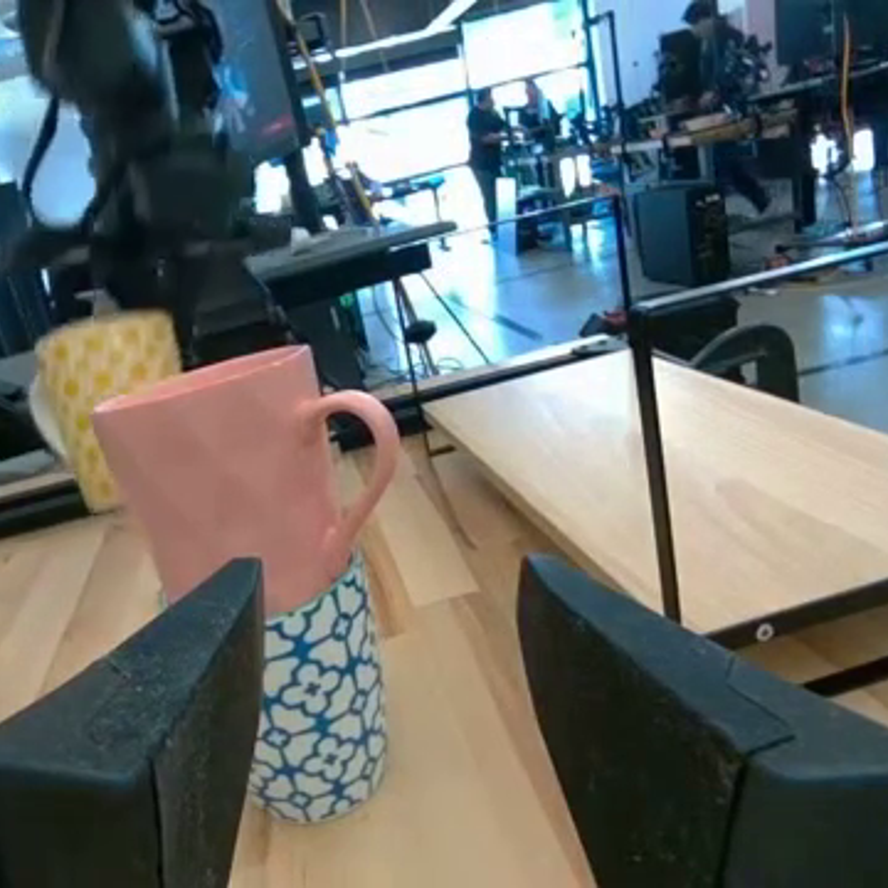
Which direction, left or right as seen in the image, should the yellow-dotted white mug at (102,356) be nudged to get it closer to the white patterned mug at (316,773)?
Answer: right
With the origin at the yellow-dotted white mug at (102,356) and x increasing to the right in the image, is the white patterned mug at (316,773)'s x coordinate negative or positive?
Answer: positive
